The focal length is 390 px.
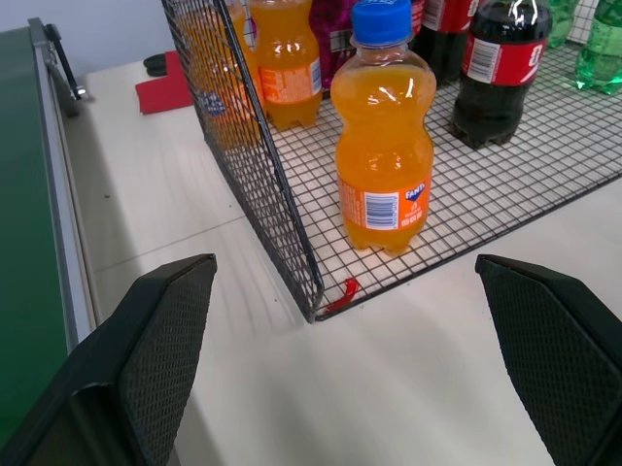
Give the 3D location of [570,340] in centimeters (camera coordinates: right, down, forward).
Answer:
(4.5, 1.9, 6.7)

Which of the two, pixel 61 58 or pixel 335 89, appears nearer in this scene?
pixel 335 89

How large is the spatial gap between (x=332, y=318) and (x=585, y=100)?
37.5 cm

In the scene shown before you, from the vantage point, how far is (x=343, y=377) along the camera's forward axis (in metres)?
0.226

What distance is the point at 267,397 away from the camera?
220 millimetres

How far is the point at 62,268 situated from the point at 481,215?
0.291 m

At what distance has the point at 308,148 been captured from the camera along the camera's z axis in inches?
15.33

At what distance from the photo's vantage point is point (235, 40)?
6.67 inches

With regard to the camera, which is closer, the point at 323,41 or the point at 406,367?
the point at 406,367

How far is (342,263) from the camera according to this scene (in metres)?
0.285

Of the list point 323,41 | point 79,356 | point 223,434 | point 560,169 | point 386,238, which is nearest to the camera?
point 79,356

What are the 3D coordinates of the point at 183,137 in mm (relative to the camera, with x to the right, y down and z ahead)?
(-140, -106, 420)

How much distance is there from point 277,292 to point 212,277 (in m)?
0.171

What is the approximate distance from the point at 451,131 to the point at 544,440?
1.174 ft

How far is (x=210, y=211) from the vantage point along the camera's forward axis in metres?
0.336

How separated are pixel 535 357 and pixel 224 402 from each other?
0.611 ft

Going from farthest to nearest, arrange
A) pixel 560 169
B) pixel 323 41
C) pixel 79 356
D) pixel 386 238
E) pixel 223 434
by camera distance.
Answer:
pixel 323 41, pixel 560 169, pixel 386 238, pixel 223 434, pixel 79 356

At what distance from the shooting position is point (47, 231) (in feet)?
0.737

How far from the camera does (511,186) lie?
328 mm

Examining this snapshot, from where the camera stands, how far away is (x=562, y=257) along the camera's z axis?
27.3cm

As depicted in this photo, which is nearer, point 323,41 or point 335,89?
point 335,89

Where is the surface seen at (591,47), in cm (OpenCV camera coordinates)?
(28.7, -19.1, 39.0)

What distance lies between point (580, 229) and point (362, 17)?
0.757 ft
